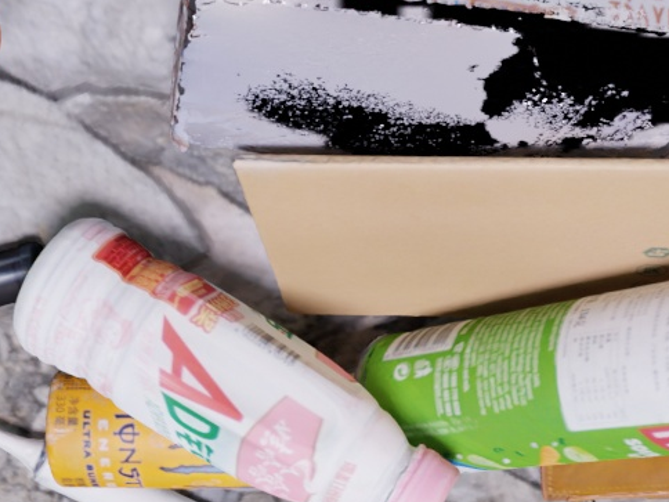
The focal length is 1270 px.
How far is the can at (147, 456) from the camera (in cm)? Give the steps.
Opposite edges: (55, 375), (239, 488)
Real span ~ 10.3 cm
Span in the image = sqrt((239 - 55)**2 + (488 - 375)**2) = 216 px
Depth = focal length * real span / span in the image = 1270 * 10.3 / 216 = 60.6 cm
